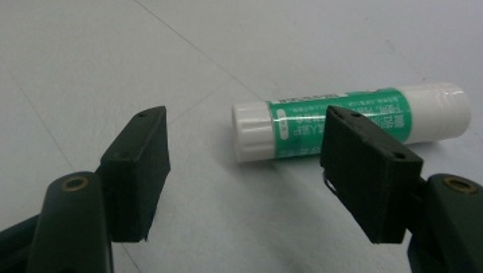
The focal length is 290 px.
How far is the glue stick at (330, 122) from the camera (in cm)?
12.0
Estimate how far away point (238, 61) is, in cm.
17.1
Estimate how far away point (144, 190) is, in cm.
7.3
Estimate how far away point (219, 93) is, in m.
0.158
